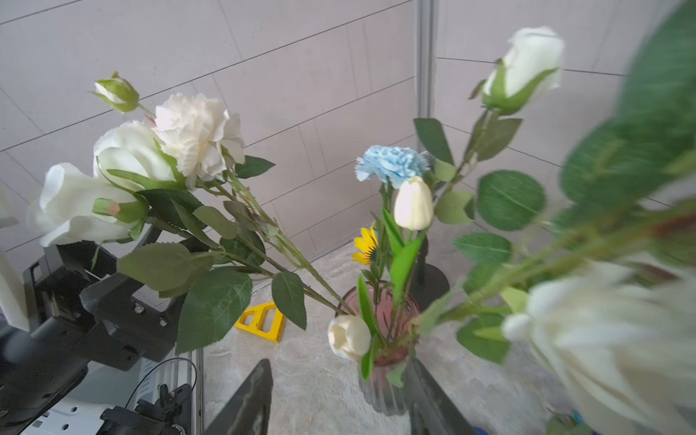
Prompt: Which is closer to the end-of-arm tool, the white tulip at (414, 203) or the light blue carnation at (391, 163)?
Response: The white tulip.

